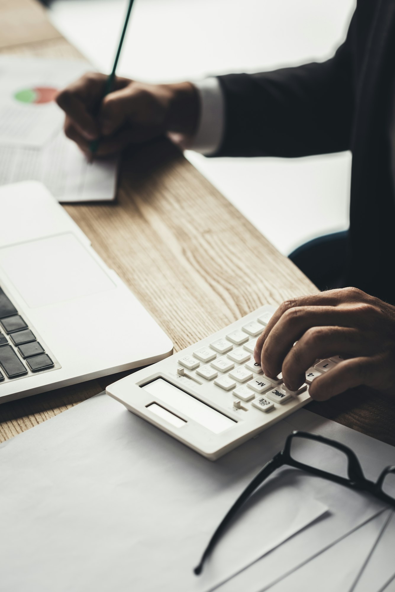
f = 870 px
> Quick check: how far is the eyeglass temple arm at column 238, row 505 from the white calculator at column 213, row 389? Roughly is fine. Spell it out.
Four inches.
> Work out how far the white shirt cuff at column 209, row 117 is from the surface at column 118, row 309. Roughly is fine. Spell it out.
Fourteen inches.
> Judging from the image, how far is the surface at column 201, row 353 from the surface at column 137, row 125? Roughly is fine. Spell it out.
Fifteen inches.
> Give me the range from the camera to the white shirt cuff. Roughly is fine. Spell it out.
Forty-one inches.
